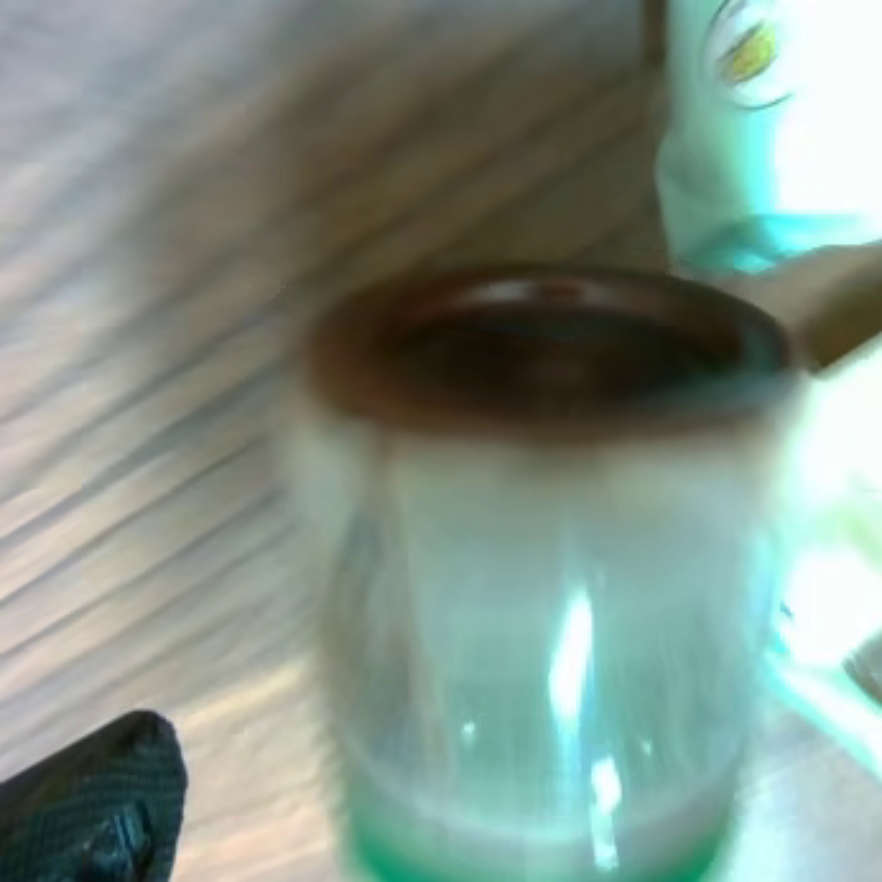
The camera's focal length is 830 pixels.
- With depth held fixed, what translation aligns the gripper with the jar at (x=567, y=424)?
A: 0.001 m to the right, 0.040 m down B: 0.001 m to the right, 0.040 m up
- B
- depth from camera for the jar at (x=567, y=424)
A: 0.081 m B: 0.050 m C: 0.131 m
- A
